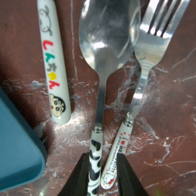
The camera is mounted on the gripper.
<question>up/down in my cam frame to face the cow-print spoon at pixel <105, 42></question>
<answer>up</answer>
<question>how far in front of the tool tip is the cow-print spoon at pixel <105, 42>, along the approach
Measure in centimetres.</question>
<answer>1.9cm</answer>
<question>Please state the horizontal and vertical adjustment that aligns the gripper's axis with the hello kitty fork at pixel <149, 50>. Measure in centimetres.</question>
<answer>right: 3.3cm, then up: 8.0cm</answer>
